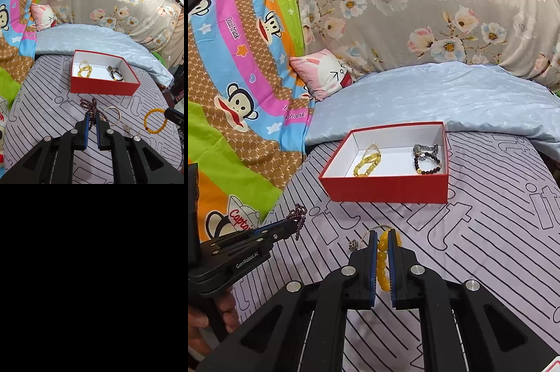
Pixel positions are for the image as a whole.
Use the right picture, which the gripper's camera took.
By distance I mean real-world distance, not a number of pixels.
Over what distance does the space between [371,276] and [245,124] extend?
64.2cm

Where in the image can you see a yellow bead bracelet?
[383, 266]

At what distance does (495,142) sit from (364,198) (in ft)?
1.15

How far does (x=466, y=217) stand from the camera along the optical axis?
25.3 centimetres

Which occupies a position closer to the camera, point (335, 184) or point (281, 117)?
point (335, 184)

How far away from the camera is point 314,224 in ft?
1.08

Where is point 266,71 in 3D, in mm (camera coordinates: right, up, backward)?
(-504, 533, -577)

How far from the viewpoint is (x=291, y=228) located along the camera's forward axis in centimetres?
19.5

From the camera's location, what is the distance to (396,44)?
0.85 meters

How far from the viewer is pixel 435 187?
261 millimetres

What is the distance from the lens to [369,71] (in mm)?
1053

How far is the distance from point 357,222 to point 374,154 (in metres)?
0.19

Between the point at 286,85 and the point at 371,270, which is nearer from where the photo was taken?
the point at 371,270

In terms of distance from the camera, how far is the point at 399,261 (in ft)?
0.26

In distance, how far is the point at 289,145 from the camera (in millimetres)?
561

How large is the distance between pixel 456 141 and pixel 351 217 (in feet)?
1.01

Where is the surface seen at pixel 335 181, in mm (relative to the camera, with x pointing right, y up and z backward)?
(-68, 8, -312)

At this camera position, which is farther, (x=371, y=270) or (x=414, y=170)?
(x=414, y=170)
